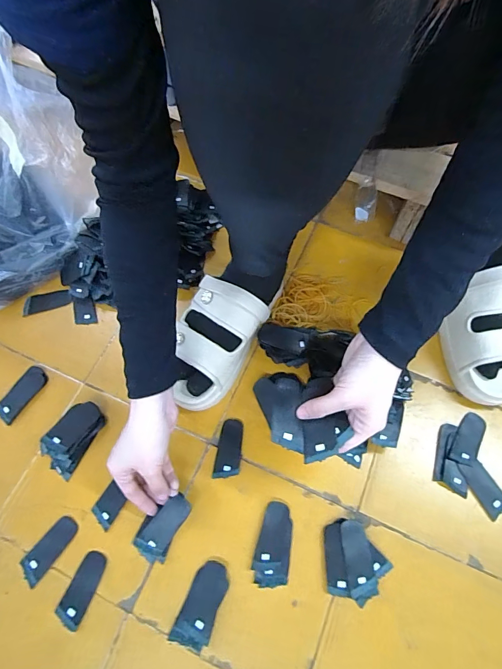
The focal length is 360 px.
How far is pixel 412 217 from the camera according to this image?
1.789 feet

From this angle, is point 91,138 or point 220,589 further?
point 220,589

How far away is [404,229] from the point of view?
56.4 cm

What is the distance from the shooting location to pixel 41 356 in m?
0.530

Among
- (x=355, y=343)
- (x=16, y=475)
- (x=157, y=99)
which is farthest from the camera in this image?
(x=16, y=475)

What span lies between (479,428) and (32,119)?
70.6 centimetres

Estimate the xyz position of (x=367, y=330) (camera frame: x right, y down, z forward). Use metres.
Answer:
(0.110, -0.004, 0.342)

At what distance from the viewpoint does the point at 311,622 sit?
1.301 ft

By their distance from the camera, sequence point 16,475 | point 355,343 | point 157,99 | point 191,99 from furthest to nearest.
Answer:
point 16,475
point 355,343
point 157,99
point 191,99

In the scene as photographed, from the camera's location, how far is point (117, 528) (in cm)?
43.5

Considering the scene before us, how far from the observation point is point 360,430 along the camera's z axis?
346 millimetres

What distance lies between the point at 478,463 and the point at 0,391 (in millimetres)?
640

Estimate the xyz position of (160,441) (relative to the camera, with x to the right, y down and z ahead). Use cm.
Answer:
(-9.6, 11.4, 38.5)

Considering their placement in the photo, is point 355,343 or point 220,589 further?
point 220,589

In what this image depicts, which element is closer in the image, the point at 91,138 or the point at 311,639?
the point at 91,138

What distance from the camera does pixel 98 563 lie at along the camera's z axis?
1.385 feet

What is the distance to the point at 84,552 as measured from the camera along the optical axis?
0.426m

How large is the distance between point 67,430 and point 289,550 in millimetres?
314

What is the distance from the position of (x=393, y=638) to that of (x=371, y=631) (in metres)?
0.024

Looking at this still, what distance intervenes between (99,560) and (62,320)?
330mm

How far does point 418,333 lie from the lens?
31.2 cm

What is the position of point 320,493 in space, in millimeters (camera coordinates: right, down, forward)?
(87, 197, 450)

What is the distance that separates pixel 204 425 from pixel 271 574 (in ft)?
0.615
